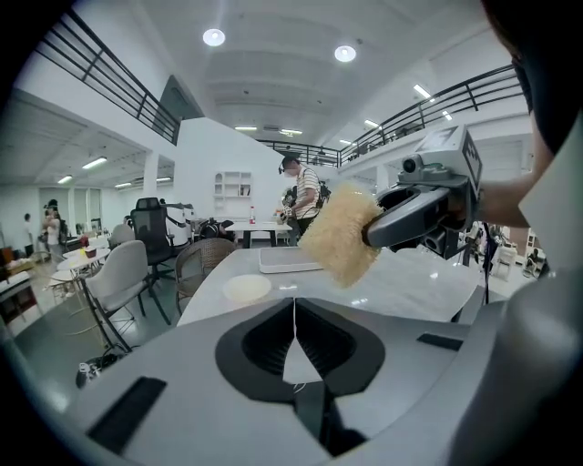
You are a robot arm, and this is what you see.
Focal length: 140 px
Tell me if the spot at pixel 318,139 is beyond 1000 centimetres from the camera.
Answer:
no
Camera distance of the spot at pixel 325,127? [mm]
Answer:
4882
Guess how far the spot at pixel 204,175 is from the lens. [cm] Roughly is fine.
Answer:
300
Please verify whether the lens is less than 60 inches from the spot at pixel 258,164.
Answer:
no
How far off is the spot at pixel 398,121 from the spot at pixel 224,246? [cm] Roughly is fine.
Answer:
499
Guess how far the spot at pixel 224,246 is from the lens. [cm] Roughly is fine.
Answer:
111
